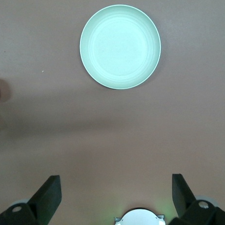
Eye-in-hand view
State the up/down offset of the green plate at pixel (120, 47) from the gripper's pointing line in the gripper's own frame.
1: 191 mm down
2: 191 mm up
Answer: 2: 191 mm up
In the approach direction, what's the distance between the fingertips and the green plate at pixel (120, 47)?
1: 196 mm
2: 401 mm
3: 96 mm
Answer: 2: 401 mm
